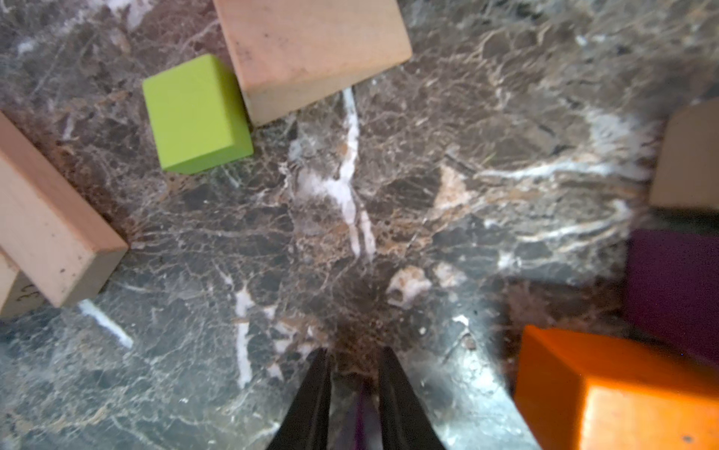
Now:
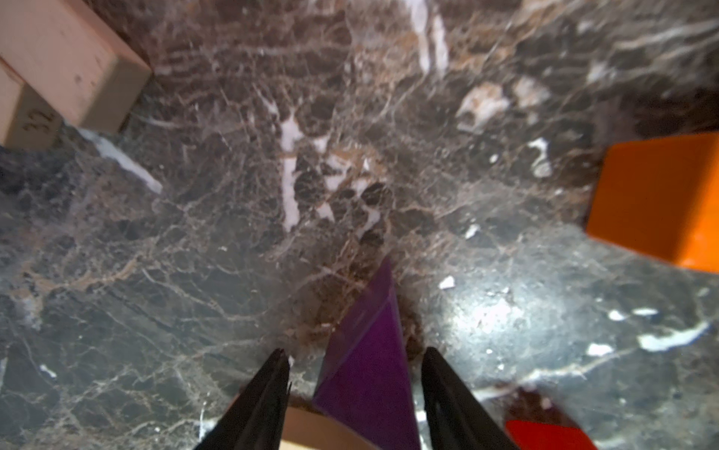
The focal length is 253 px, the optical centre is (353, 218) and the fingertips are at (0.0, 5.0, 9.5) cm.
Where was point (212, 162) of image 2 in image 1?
[177, 323]
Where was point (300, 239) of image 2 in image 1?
[253, 395]
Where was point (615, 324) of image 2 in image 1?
out of view
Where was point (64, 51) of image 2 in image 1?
[53, 249]
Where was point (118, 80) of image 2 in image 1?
[96, 266]
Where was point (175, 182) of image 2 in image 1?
[144, 339]
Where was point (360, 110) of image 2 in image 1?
[302, 284]
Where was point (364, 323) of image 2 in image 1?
out of view
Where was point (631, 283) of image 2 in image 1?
out of view
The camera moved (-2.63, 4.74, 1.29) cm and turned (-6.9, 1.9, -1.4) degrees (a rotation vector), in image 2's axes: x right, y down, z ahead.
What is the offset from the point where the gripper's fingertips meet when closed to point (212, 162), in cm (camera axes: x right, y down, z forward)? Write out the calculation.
In image 1: (177, 323)
Lens distortion: small, but non-square pixels can throw off triangulation
Estimated depth ≈ 9.7 cm
Right of the camera = (x − centre x) × depth ÷ focal length = (212 − 353) × 9.7 ÷ 253 = -5.4 cm
Down from the camera = (y − centre y) × depth ÷ focal length = (162 − 218) × 9.7 ÷ 253 = -2.1 cm
Offset = (right, down, depth) − fingertips = (-5.4, -2.1, 9.7) − (0.0, 5.0, 9.5) = (-5.4, -7.1, 0.2) cm
Between the fingers? no
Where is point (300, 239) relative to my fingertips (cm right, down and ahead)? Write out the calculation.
In image 1: (253, 395)
Lens distortion: small
Without the rotation = (253, 395) rotated by (6.9, -1.9, 1.4) degrees = (247, 353)
Disparity in y = 353 − 239 = 114 px
Pixels from centre = 353 − 218 = 135 px
Depth = (focal length × move down − pixels from centre × move ahead) ÷ disparity = (253 × 4.74 − 135 × 1.29) ÷ 114 = (1199.22 − 174.15) ÷ 114 = 1025.07 ÷ 114 = 9.0 cm
Right of the camera = (x − centre x) × depth ÷ focal length = (300 − 353) × 9.0 ÷ 253 = -1.9 cm
Down from the camera = (y − centre y) × depth ÷ focal length = (239 − 218) × 9.0 ÷ 253 = 0.7 cm
Offset = (right, down, depth) − fingertips = (-1.9, 0.7, 9.0) − (0.0, 5.0, 9.5) = (-1.9, -4.3, -0.5) cm
Between the fingers? no
